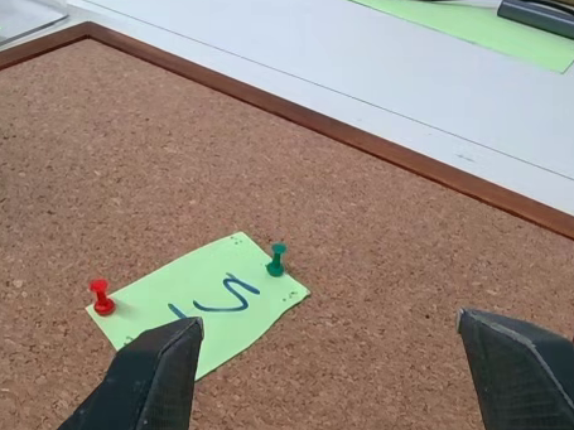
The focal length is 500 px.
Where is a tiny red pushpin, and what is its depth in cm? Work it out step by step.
Pixel: (100, 296)
Edges: (95, 279), (107, 315)
Size in the image = sqrt((107 - 95)^2 + (315 - 279)^2) = 38 px
Actual size ≈ 1.5 cm
Depth = focal length * actual size / size in the image = 500 * 1.5 / 38 = 19.7 cm
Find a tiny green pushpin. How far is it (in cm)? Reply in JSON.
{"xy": [276, 257], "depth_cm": 21.0}
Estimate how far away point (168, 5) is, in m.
0.436
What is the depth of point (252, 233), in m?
0.230
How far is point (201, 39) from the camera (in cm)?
39.5
